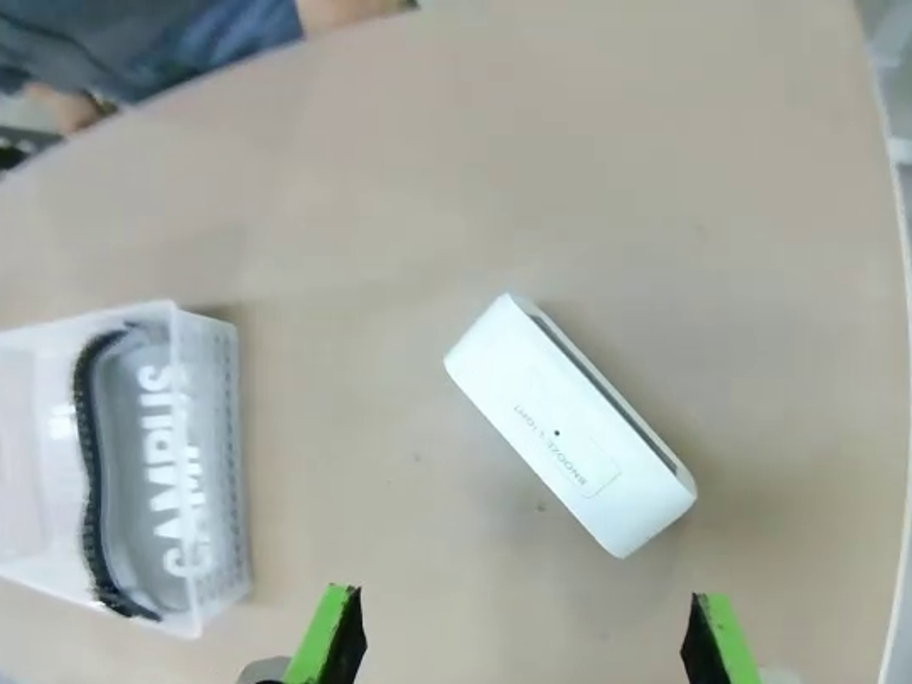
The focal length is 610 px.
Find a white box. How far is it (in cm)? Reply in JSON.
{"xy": [570, 427], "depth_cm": 27.6}
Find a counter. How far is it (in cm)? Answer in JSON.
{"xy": [622, 169], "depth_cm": 32.8}
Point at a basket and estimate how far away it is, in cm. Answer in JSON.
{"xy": [101, 322], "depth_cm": 35.2}
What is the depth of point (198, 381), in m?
0.358
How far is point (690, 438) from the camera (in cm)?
32.8
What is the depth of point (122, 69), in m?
0.405
